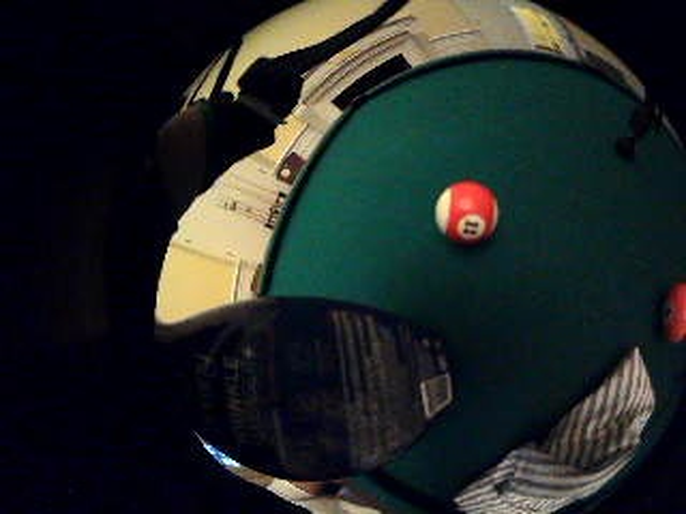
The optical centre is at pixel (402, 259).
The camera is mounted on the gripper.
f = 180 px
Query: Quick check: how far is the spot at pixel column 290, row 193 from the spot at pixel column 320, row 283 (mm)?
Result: 547 mm
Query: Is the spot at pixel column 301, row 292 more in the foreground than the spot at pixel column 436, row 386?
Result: No
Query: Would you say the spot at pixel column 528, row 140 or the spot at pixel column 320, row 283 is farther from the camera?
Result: The spot at pixel column 320, row 283
